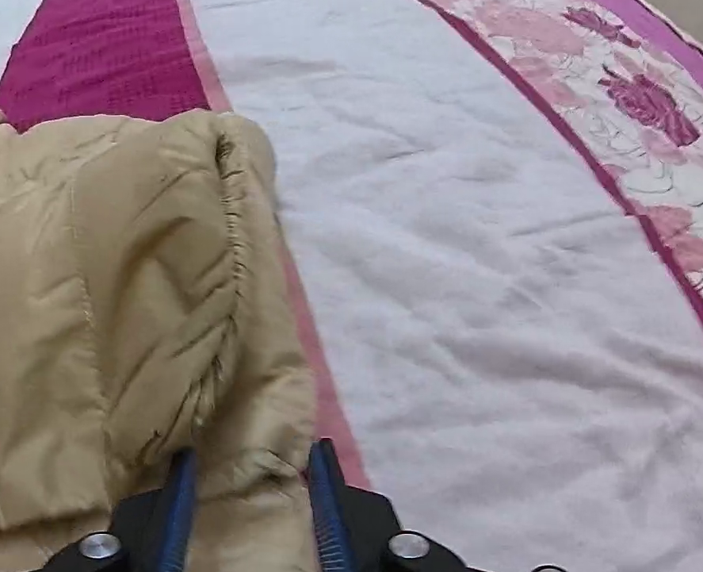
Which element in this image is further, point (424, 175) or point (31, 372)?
point (424, 175)

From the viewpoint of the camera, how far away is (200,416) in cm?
12.9

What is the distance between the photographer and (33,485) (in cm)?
11.4

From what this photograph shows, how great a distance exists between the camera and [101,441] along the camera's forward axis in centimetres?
12.6

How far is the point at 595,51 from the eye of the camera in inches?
14.55

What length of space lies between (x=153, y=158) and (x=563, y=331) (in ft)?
0.587

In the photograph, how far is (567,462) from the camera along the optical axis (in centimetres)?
16.4

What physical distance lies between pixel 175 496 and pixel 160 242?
8.3cm

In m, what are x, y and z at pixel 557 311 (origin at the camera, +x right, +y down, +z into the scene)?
(0.092, 0.009, 0.201)

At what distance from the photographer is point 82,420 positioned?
12.7 cm

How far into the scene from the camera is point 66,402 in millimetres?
127

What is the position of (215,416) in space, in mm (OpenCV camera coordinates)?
(-42, 41, 143)

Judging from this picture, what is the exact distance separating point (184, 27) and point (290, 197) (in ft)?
0.793

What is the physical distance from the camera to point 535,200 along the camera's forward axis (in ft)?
0.789

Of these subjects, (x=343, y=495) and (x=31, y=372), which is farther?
(x=31, y=372)

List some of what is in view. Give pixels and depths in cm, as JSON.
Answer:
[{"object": "sleeve cuff", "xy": [235, 275], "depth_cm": 14.9}]

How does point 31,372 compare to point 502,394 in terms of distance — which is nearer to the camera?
point 31,372

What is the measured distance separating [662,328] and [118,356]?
0.235 m
